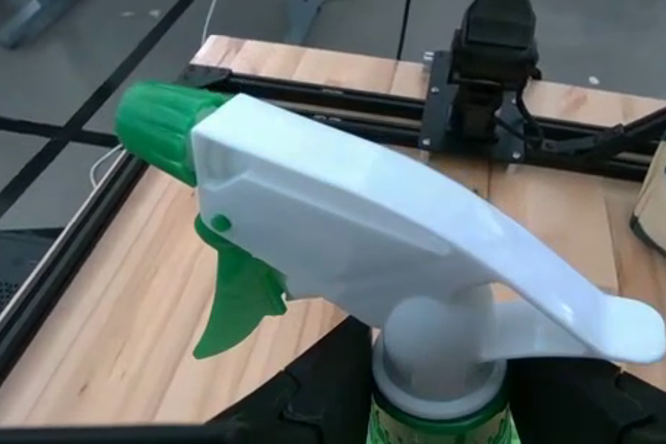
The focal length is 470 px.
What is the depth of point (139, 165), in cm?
52.5
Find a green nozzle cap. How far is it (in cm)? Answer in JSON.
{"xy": [164, 110], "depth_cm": 7.4}
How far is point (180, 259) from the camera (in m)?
0.465
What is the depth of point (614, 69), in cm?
235.6
